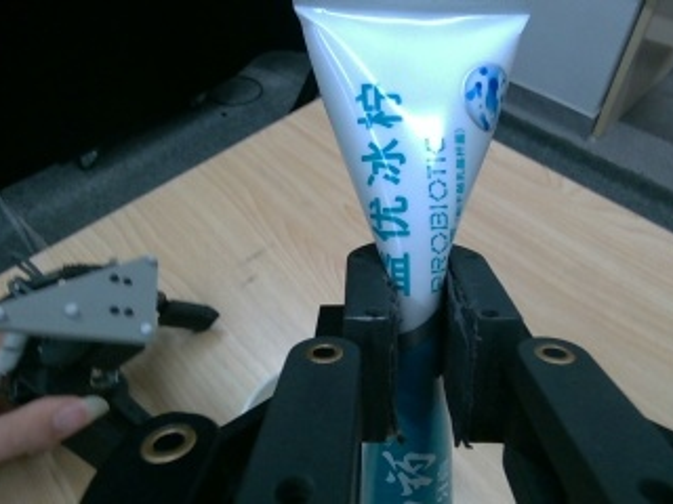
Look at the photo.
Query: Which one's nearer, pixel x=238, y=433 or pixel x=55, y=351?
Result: Pixel x=238, y=433.
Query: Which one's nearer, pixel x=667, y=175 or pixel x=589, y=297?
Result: Pixel x=589, y=297.
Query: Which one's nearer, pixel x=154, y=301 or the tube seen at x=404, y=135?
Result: The tube seen at x=404, y=135.
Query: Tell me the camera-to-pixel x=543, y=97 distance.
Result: 56.9 inches.
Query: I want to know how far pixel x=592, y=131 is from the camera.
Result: 54.3 inches.
